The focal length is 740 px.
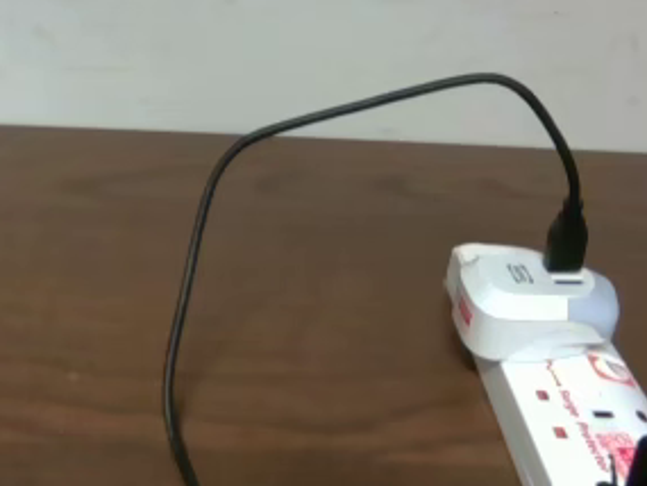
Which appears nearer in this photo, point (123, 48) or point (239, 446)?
point (239, 446)

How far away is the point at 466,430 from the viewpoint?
342 mm

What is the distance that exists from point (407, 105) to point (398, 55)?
1.72 inches

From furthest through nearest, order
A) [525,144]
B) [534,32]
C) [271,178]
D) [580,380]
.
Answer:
[525,144]
[534,32]
[271,178]
[580,380]

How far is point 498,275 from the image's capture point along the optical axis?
0.35 metres

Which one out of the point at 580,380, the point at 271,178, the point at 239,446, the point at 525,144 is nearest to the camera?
the point at 239,446

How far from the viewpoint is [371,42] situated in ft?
1.95

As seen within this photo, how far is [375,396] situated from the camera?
355mm

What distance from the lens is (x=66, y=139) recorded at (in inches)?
22.90

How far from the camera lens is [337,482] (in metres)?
0.31

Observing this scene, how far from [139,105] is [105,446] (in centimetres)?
35.9

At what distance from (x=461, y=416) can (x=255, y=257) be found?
6.41 inches

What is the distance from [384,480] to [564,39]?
42.8 centimetres

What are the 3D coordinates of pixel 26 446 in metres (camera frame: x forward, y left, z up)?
(0.306, 0.129, -0.088)

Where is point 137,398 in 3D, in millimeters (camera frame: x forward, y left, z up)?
(338, 88, -73)

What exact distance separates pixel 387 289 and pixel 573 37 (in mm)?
305

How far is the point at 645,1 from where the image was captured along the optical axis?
1.969 ft

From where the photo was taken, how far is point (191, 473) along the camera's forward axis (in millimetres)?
302

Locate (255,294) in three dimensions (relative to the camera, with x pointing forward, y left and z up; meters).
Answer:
(0.417, 0.040, -0.029)

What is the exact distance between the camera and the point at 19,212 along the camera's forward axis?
475 mm

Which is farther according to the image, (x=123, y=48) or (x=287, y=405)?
(x=123, y=48)

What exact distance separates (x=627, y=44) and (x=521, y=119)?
97 millimetres

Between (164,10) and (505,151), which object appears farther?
(505,151)
